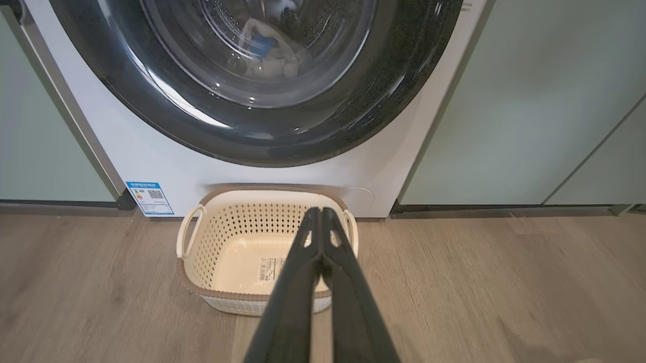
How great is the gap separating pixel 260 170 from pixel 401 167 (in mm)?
290

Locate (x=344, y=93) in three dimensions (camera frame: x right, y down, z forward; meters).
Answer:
(0.031, -0.130, 0.376)

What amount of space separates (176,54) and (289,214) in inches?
14.72

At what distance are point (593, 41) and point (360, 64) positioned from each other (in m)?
0.368

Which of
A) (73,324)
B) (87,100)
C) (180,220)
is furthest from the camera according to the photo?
(180,220)

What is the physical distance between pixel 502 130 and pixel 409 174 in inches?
7.51

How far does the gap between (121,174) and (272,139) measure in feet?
1.102

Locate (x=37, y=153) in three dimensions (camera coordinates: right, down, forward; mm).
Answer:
(-532, -53, 443)

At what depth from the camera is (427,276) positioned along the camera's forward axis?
59.3 cm

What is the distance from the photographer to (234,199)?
543mm

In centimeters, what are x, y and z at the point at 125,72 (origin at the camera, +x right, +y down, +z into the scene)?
(-26.5, -14.6, 32.7)

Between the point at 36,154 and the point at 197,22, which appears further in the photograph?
the point at 36,154

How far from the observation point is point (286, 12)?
33.3cm

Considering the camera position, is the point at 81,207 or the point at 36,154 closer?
the point at 36,154

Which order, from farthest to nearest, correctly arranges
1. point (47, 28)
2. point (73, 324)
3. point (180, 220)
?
point (180, 220) → point (73, 324) → point (47, 28)

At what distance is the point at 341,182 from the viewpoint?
55.3cm

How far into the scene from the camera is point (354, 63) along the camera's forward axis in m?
0.354

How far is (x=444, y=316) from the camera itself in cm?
53.4

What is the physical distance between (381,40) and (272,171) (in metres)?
0.307

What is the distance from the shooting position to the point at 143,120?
1.222ft

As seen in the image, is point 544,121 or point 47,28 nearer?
point 47,28

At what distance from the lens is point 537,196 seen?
654mm

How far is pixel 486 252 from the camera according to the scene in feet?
2.162
